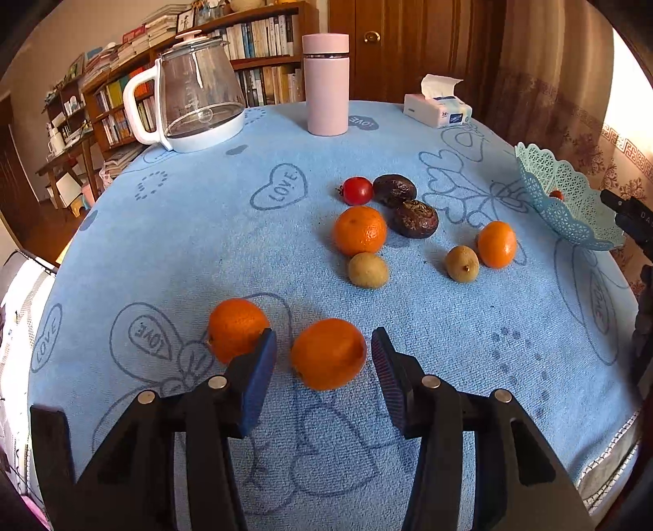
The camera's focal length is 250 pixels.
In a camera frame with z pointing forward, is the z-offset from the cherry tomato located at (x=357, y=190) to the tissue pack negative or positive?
Positive
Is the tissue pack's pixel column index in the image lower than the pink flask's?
No
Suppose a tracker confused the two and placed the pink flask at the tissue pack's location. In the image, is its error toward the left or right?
Right
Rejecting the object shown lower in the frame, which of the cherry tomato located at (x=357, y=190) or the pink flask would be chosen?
The pink flask
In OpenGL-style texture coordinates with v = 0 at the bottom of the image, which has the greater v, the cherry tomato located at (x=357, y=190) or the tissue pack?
The tissue pack
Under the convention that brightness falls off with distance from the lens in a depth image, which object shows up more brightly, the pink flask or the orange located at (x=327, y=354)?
The orange
